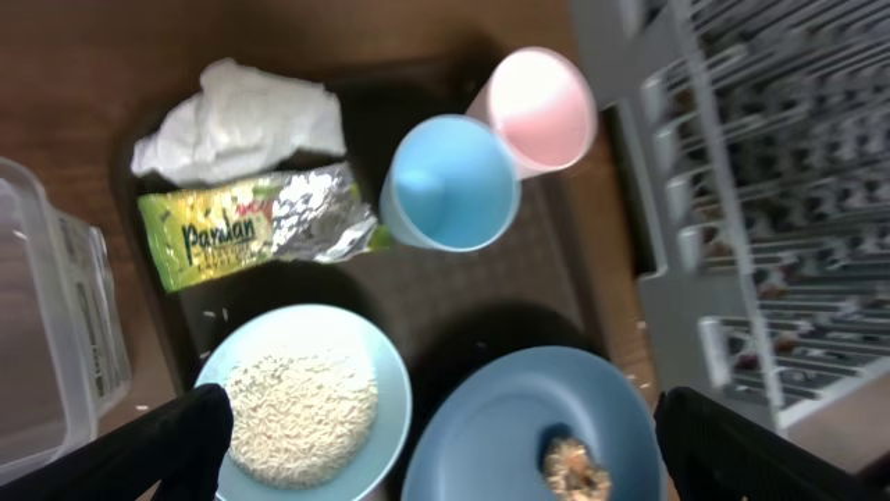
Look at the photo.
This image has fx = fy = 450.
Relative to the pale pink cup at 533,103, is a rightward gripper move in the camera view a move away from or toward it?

toward

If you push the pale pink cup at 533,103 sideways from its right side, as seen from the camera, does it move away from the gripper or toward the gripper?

toward the gripper

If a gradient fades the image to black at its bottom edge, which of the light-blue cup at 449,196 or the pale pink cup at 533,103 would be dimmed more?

the light-blue cup

